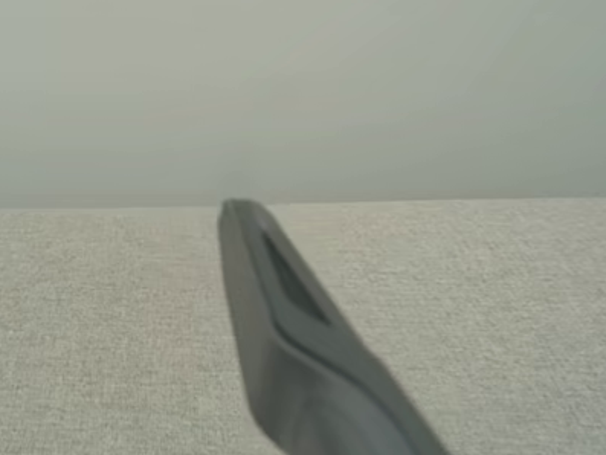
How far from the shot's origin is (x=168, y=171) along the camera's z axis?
704 millimetres

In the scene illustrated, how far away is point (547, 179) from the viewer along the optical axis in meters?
0.750

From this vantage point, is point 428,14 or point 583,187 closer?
point 428,14

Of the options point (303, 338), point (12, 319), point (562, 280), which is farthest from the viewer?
point (562, 280)

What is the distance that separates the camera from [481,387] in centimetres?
35.8

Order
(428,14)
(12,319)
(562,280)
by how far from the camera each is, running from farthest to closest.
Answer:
(428,14) → (562,280) → (12,319)

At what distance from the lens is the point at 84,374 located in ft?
1.078

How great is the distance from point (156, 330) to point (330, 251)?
12.5 cm

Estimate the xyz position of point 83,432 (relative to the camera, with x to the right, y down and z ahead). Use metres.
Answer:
(-0.086, 0.084, 0.300)

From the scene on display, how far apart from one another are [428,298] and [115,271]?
15.7 cm

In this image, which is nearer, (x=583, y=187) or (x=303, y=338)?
(x=303, y=338)

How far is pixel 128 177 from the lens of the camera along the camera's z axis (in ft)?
2.307

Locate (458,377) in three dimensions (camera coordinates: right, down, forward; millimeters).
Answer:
(61, 62, 362)

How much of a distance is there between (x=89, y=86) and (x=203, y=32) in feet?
0.370

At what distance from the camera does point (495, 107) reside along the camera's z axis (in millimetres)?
709

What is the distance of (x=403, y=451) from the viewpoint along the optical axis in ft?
0.251

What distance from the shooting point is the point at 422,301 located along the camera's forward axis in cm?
41.0

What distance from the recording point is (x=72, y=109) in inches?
26.09

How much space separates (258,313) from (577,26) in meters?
0.647

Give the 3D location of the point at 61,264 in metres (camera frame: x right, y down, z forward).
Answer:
(-0.132, 0.024, 0.411)

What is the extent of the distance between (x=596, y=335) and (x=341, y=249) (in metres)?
0.122

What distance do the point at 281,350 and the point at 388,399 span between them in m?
0.012
